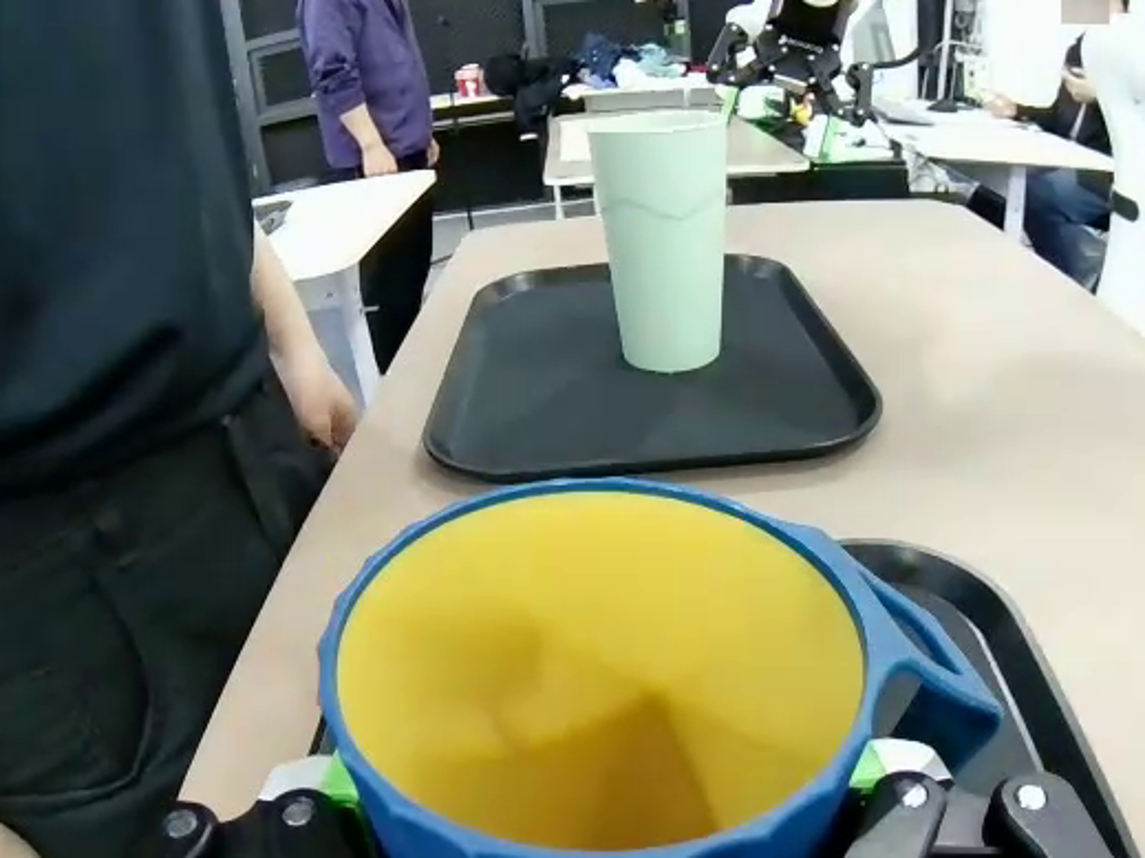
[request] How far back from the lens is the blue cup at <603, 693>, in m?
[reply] Roughly 0.148 m.
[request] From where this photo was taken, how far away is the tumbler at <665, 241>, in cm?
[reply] 47.1 cm or so.
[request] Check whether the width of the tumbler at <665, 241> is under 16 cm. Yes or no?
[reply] yes
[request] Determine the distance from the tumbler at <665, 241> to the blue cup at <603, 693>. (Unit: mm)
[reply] Estimated: 370 mm.
